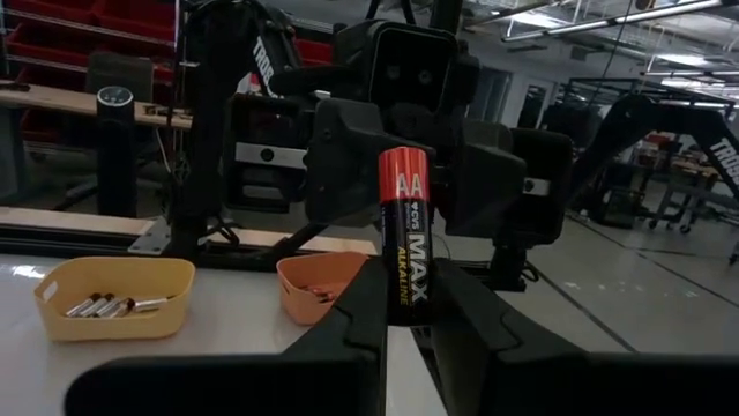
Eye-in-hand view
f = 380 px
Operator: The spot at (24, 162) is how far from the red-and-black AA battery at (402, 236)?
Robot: around 376 centimeters
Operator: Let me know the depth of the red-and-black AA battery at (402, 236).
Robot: around 10 centimeters
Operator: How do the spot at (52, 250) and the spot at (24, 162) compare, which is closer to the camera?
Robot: the spot at (52, 250)
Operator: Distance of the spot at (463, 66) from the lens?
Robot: around 22 centimeters
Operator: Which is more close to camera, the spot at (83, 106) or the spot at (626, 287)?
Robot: the spot at (83, 106)
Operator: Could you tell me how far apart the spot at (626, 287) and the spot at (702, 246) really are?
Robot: around 273 centimeters
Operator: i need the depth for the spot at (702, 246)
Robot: around 477 centimeters
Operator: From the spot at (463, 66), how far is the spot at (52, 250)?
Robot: around 67 centimeters
